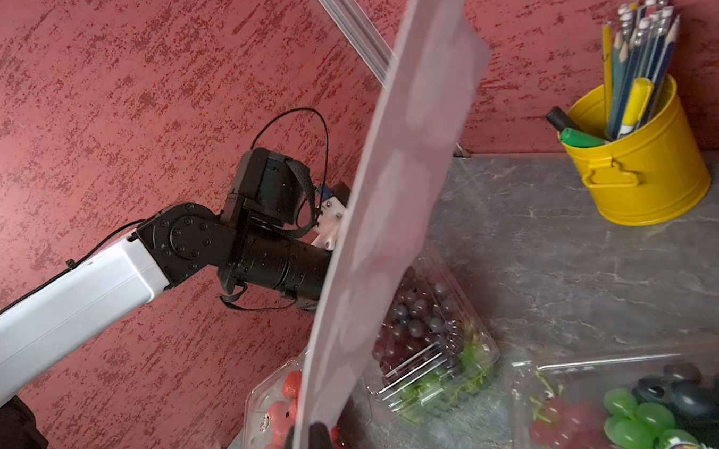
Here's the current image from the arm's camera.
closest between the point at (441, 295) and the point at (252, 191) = point at (252, 191)
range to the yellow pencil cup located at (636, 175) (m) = 0.391
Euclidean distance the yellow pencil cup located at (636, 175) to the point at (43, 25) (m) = 0.733
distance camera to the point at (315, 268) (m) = 0.371
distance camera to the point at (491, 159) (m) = 0.681
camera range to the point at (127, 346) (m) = 0.550
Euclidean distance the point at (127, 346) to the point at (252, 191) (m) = 0.425
